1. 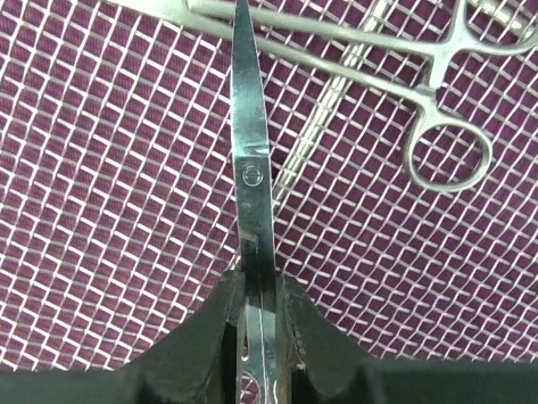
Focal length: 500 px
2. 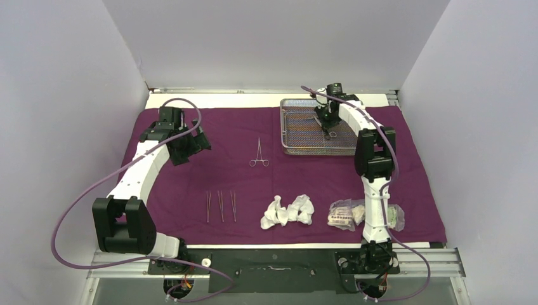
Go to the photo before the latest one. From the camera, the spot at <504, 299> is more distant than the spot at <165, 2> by 39 millimeters.
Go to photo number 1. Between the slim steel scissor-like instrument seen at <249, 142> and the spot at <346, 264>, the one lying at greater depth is the spot at <346, 264>.
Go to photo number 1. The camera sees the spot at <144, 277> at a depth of 149 millimeters.
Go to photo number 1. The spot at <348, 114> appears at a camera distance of 138 millimeters.
